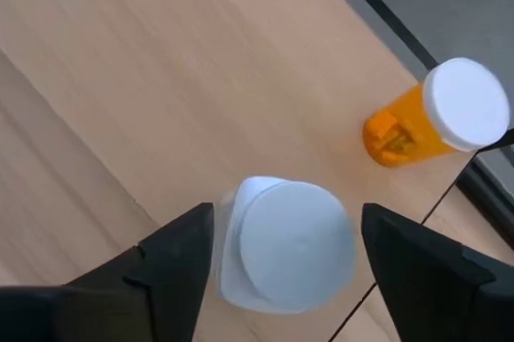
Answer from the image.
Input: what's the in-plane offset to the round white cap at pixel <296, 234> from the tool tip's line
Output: Move 0.1 cm right and 0.5 cm down to align with the round white cap at pixel <296, 234>.
